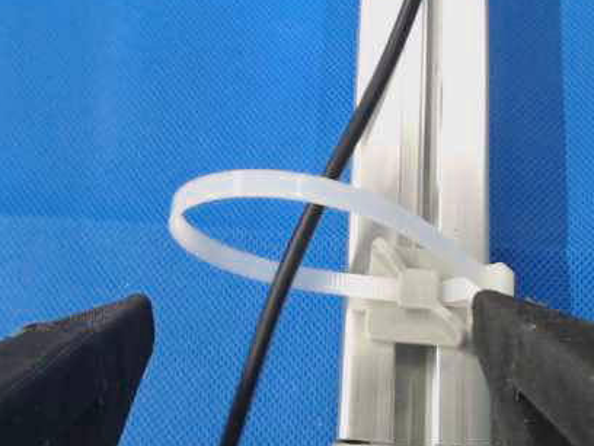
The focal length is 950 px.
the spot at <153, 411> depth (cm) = 21.3
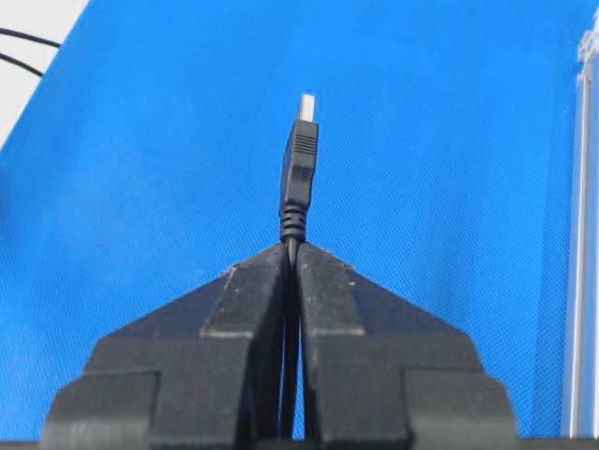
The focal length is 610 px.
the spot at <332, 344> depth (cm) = 7.7
